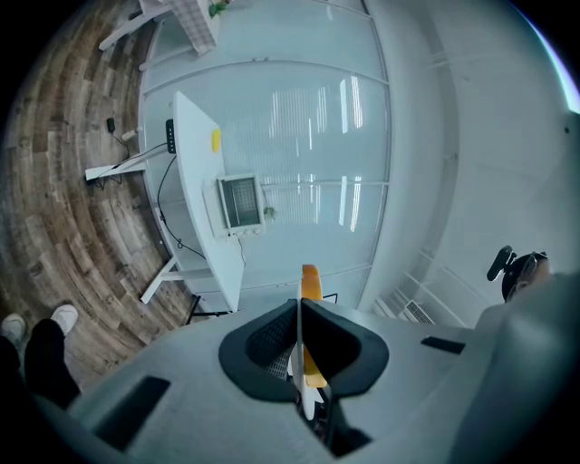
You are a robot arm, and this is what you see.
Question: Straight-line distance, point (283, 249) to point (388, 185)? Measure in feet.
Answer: 4

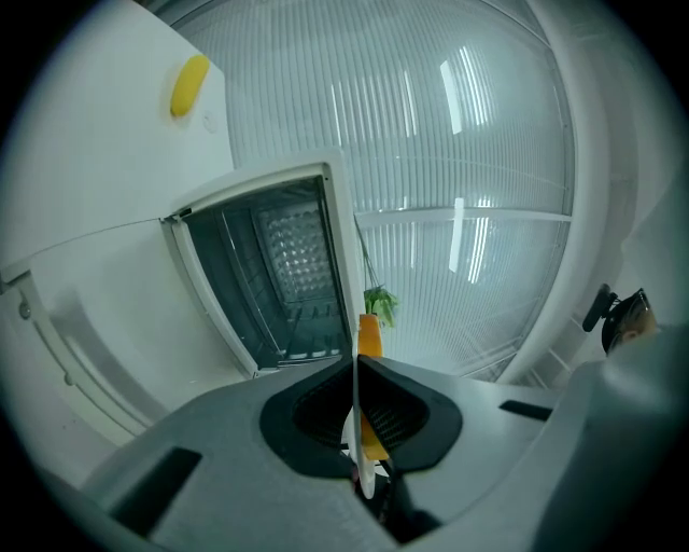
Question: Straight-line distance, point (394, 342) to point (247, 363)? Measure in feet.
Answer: 2

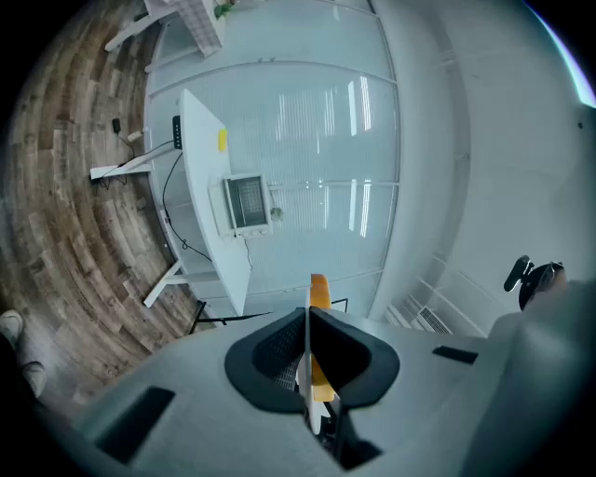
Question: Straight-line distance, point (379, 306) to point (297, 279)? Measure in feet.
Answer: 5

